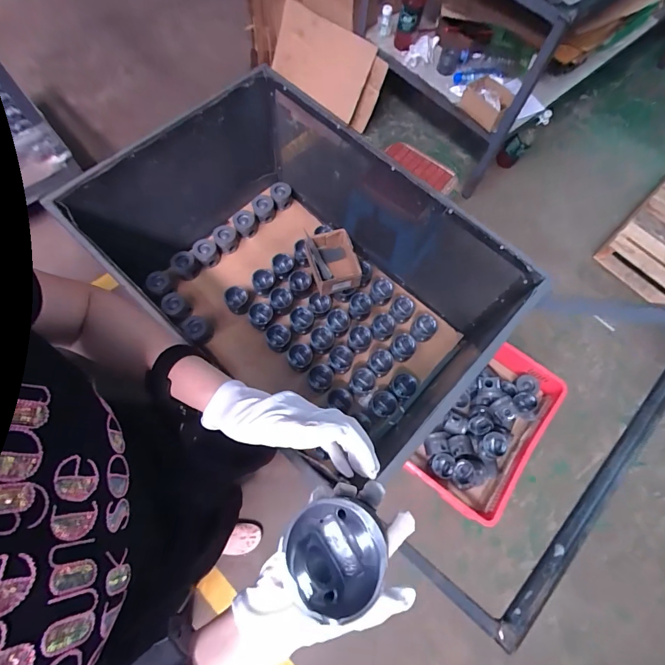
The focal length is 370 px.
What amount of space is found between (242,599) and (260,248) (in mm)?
1257

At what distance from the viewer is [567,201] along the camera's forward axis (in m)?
1.861

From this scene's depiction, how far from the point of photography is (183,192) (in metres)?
1.272

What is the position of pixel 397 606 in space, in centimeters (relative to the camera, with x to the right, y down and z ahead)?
(5.4, 22.8, 30.6)

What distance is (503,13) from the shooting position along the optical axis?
4.674ft

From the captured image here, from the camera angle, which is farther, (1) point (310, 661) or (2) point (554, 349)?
(2) point (554, 349)

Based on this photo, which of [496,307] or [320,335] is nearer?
[496,307]

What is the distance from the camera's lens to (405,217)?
50.54 inches

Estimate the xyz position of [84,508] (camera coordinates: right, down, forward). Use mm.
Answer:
(-179, 127, 265)

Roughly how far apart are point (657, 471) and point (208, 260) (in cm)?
187.9

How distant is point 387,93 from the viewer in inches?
72.90

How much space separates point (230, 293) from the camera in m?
1.259

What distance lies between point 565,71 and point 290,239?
1379 mm

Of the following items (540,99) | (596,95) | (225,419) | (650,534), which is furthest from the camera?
(596,95)

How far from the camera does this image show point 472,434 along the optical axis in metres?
1.380

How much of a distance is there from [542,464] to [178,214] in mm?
1679

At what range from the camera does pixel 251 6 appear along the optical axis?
4.852 ft

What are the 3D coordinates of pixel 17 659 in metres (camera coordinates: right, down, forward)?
(-0.173, 0.180, 0.203)

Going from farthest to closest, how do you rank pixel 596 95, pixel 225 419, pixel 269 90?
pixel 596 95
pixel 269 90
pixel 225 419

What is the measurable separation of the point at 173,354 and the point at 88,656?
0.778ft

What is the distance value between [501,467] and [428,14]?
1.931m

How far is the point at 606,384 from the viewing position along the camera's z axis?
148.2cm

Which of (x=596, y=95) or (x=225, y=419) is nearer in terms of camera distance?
(x=225, y=419)
